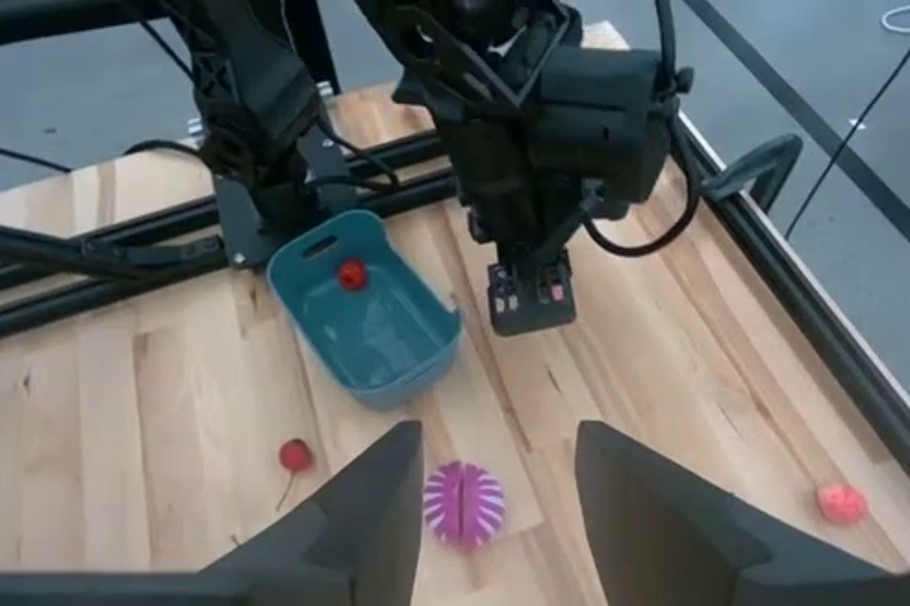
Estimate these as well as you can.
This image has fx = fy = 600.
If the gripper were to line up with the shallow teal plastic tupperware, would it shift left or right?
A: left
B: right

A: left

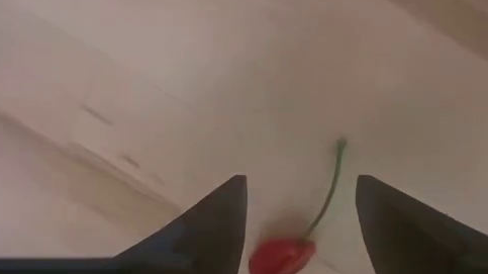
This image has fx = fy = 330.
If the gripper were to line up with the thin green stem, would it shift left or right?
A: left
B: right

B: right

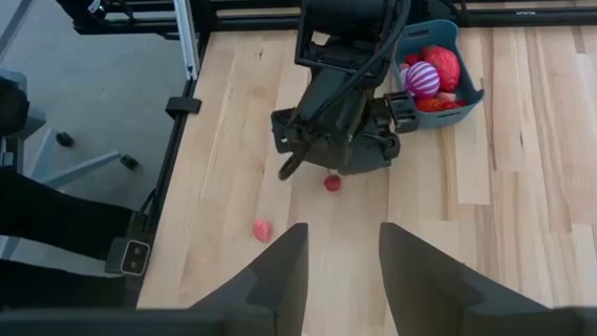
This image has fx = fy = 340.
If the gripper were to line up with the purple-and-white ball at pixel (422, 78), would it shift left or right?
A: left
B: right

B: right

